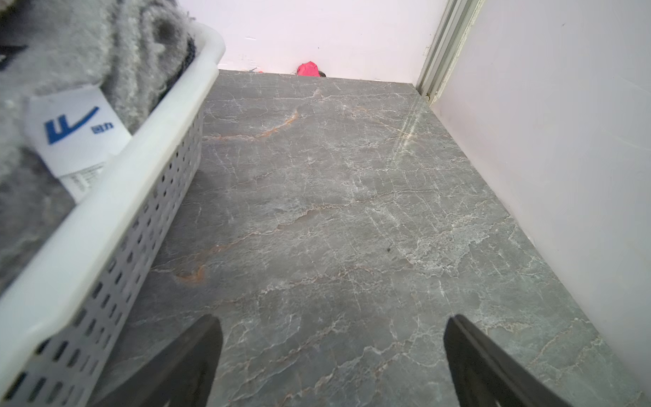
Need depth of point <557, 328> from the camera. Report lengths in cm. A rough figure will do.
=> Approx. 19 cm
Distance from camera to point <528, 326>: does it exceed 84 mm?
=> Yes
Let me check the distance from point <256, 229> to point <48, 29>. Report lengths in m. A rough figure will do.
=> Approx. 0.15 m
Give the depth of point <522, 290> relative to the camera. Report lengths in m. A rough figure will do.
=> Approx. 0.20 m
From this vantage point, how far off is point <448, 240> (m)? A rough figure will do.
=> Approx. 0.22 m
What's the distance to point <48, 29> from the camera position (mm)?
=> Approx. 91 mm
